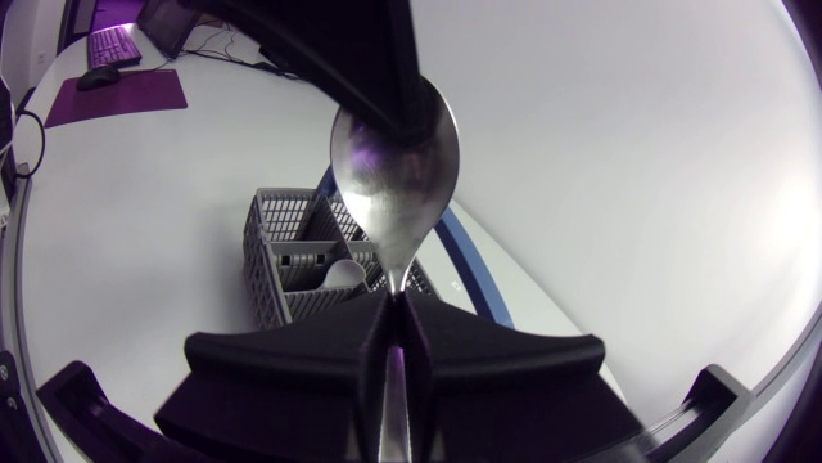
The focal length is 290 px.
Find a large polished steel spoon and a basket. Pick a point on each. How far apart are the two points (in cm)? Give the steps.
Large polished steel spoon: at (394, 179), depth ≈ 10.3 cm
Basket: at (303, 233), depth ≈ 32.1 cm
Gap across the image ≈ 11.2 cm
Depth gap = 32.1 - 10.3 = 21.8 cm
Distance = √(gap across the image² + depth gap²) = √(11.2² + 21.8²) = 24.5 cm
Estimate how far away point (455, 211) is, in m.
0.720
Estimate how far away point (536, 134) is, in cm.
62.0
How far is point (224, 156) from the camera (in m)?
0.428
